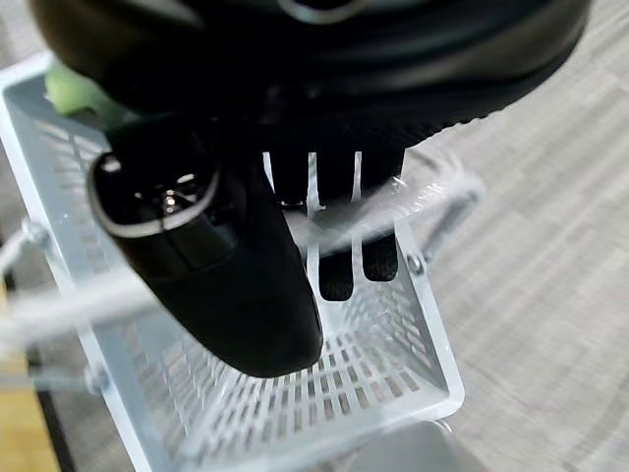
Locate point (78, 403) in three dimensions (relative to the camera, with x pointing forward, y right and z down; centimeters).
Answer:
(56.9, -45.6, 30.9)

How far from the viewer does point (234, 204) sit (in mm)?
56

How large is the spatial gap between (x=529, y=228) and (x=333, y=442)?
0.664m

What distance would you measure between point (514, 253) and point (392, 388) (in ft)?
1.785

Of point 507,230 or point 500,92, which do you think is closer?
point 500,92

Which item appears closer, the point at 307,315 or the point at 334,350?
the point at 307,315

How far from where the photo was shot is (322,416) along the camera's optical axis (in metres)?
0.268

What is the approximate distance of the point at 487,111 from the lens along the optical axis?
0.202 ft

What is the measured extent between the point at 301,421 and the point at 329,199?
236 mm

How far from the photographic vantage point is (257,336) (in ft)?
0.243

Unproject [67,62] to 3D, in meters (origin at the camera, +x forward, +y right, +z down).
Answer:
(0.045, -0.038, -0.028)

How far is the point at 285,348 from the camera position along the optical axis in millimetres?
81

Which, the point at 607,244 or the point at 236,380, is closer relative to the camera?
the point at 236,380

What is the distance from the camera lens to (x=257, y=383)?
0.333 metres

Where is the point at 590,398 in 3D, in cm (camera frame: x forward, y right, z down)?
(54.0, 51.1, 28.6)

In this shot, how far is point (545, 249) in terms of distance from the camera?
2.130 feet

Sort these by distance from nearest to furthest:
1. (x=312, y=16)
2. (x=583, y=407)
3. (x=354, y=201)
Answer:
1. (x=312, y=16)
2. (x=354, y=201)
3. (x=583, y=407)

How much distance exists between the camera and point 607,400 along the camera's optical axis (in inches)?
21.10

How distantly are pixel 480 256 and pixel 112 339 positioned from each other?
67.5 cm

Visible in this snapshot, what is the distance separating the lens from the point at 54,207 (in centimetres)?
21.1

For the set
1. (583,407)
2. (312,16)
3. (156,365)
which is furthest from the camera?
(583,407)

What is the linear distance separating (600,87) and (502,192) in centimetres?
50.2

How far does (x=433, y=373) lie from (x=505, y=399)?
1.450 ft
